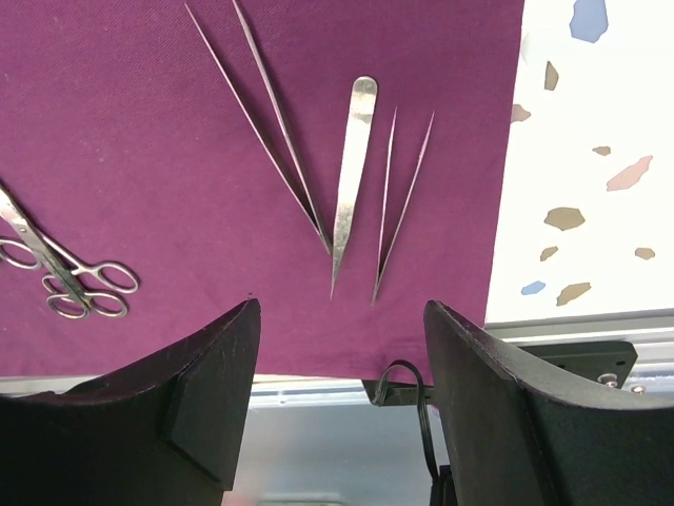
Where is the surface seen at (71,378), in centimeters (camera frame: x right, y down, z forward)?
(-26.4, 11.5, 39.4)

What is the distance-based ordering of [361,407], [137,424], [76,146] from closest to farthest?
[137,424], [76,146], [361,407]

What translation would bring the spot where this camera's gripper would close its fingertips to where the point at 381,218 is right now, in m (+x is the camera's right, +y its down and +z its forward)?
(0.020, -0.039, 0.065)

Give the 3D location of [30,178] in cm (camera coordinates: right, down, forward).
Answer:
(-16.5, -4.2, 21.3)

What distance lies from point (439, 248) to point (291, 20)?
136 mm

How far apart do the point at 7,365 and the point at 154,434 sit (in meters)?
0.416

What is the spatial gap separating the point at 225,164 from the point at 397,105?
0.086m

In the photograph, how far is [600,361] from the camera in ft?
0.984

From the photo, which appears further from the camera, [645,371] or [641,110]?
[645,371]

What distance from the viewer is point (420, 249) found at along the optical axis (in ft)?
0.767

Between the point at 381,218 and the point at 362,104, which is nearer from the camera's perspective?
the point at 362,104

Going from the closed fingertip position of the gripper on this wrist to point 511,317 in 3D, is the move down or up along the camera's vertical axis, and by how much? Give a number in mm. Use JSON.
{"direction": "down", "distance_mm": 22}

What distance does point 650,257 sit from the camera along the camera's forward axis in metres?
0.233

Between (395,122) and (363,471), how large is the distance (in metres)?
0.480

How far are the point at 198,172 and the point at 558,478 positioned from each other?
0.192 m

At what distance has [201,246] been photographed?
243 millimetres

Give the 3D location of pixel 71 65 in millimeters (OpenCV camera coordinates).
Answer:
(-113, -80, 168)

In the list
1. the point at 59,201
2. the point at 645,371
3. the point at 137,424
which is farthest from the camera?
the point at 645,371

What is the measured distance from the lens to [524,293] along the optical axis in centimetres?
26.2

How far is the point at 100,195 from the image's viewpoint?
219 mm

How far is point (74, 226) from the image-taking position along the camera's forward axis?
23.7 centimetres

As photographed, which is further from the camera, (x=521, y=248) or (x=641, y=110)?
(x=521, y=248)

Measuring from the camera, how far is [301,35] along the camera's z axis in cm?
15.5

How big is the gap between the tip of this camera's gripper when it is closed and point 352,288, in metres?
0.113

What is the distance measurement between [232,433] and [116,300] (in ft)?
0.716

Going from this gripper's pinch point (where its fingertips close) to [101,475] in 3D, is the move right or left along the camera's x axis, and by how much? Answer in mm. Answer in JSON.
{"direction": "left", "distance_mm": 33}

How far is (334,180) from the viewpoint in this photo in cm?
20.3
